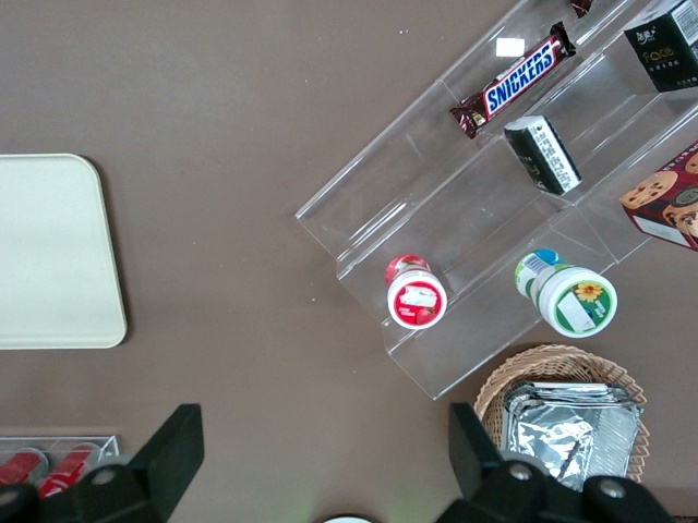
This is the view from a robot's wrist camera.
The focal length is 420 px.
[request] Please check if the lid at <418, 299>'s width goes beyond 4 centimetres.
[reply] yep
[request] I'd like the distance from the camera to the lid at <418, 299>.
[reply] The depth is 39.2 centimetres.
